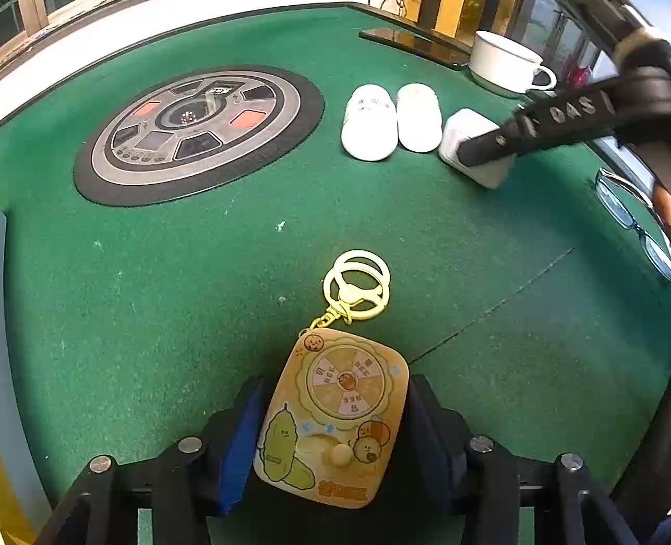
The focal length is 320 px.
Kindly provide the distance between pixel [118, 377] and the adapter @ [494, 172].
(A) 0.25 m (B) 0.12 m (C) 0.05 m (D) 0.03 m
A
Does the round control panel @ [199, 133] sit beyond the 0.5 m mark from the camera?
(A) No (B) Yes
A
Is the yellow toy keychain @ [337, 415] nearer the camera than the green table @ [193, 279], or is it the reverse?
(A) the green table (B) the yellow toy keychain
B
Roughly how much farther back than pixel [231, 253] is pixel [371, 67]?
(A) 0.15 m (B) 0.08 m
A
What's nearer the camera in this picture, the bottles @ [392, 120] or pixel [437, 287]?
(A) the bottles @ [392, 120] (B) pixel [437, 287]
B
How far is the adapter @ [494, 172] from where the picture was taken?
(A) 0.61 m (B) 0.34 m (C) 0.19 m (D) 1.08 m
C
